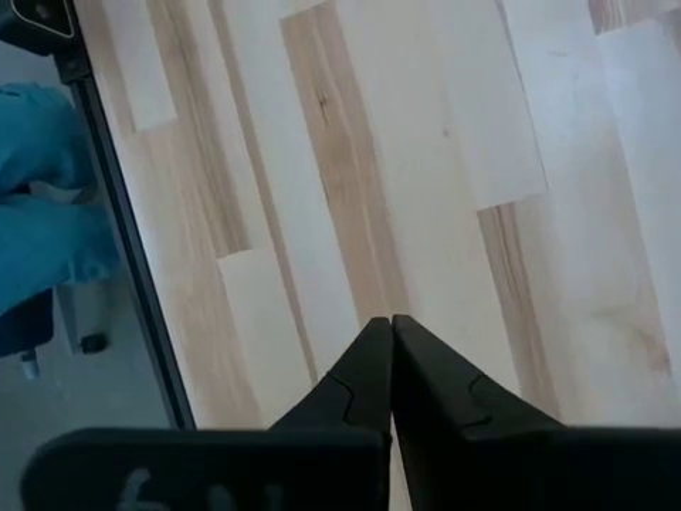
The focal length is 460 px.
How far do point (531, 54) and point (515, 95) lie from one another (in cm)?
2.5

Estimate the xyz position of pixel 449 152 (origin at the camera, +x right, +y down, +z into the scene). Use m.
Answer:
(0.067, -0.064, 0.285)

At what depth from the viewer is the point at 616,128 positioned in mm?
263

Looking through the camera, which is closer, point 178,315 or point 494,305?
point 494,305

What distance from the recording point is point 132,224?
33.9cm

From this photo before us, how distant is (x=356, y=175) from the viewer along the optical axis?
29.9 centimetres

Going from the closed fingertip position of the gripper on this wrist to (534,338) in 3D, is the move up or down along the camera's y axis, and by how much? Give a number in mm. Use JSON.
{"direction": "down", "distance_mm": 33}

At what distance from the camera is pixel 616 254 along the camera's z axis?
0.270 m

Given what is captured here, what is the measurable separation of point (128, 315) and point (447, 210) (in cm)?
117.7

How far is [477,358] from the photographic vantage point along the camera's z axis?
294 mm

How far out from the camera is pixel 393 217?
0.297m

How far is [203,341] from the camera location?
336 mm

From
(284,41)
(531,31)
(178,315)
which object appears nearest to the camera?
(531,31)

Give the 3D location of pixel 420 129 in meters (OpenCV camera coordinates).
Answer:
(0.050, -0.078, 0.288)

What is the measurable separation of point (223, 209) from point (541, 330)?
0.733 feet

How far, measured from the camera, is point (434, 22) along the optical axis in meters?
0.279

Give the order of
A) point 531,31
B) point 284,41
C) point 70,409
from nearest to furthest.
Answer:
point 531,31
point 284,41
point 70,409

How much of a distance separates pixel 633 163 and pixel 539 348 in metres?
0.122

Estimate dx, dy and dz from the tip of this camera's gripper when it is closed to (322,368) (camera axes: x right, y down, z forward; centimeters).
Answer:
(-2.4, 5.9, 20.9)

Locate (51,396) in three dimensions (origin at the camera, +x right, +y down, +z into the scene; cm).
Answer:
(-85.5, 41.8, 135.7)

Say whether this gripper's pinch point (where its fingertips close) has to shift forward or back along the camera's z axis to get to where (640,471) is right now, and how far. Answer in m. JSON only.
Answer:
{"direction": "back", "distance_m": 0.075}

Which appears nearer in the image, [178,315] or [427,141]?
[427,141]

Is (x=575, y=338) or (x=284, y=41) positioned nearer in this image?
(x=575, y=338)

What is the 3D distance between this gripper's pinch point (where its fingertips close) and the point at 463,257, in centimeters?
19.3

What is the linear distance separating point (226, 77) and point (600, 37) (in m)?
0.232

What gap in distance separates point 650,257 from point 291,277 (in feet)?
0.725

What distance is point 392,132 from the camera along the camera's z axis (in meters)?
0.292
